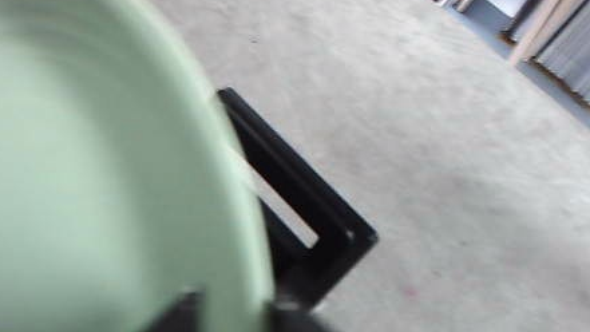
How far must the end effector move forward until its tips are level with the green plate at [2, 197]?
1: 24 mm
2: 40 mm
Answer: 2
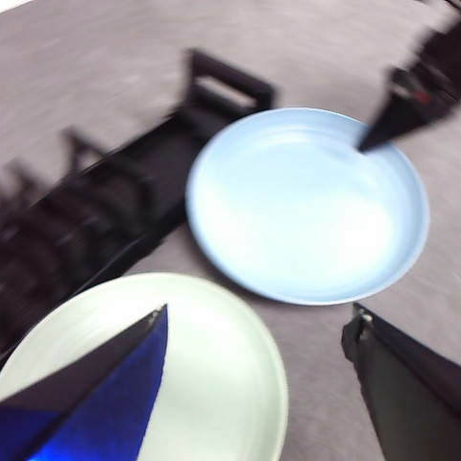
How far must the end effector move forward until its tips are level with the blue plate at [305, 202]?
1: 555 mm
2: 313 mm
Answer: 2
